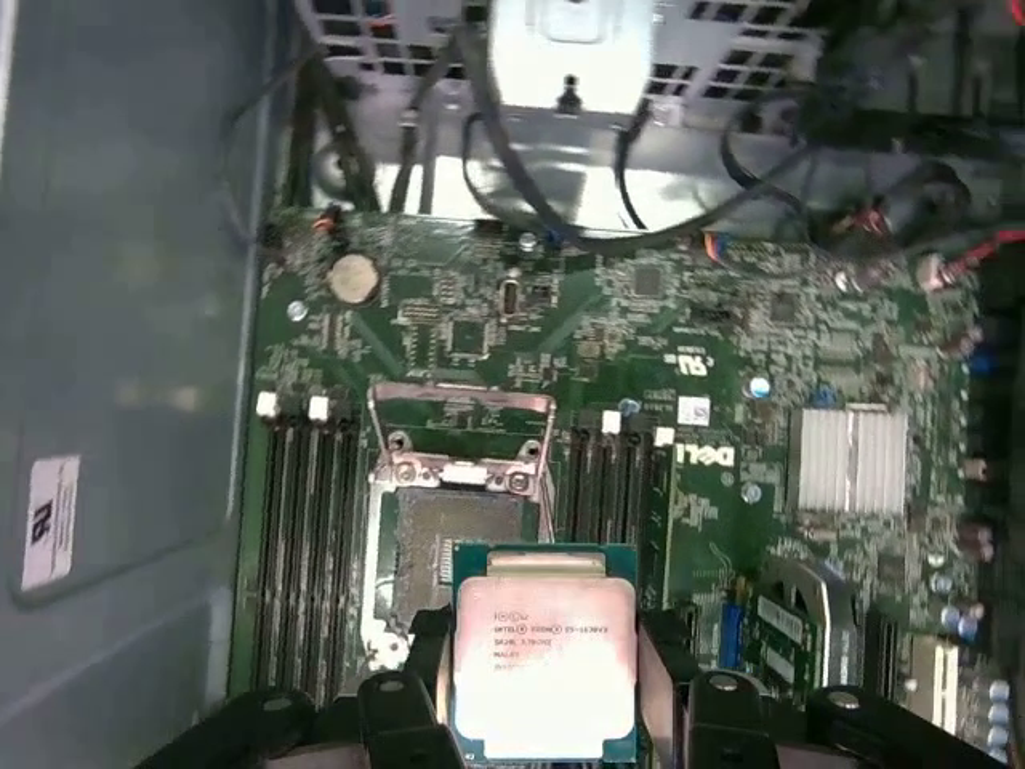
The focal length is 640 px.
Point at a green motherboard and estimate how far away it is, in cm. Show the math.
Location: (707, 377)
Edges: (247, 450), (961, 499)
Size in the image = √((961 − 247)² + (499 − 450)²) = 716 px
True size ≈ 30.2 cm
Depth = focal length × true size ÷ size in the image = 640 × 30.2 ÷ 716 = 27.0 cm
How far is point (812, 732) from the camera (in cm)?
10.0
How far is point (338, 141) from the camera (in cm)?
27.8
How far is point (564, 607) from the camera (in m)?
0.147
